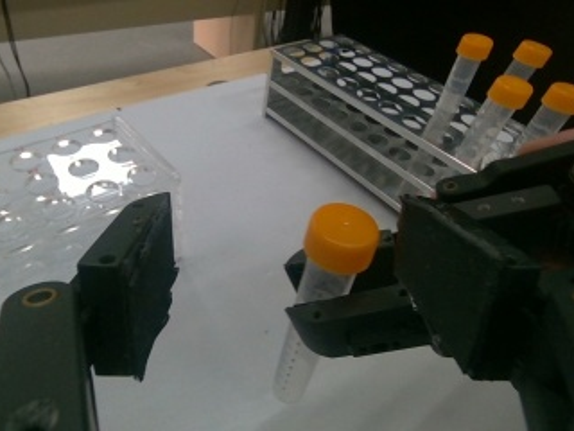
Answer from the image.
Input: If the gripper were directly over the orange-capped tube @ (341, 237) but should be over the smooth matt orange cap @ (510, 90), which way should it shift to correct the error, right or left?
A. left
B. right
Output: B. right
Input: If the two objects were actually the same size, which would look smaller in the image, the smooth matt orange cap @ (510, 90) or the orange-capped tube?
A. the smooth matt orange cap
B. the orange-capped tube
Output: A. the smooth matt orange cap
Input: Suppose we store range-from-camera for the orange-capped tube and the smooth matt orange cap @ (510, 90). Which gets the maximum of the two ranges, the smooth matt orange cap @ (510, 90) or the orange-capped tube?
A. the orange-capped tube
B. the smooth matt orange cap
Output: B. the smooth matt orange cap
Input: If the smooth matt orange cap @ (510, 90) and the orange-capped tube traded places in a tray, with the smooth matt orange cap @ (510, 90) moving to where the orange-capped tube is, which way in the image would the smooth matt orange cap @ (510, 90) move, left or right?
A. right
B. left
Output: B. left
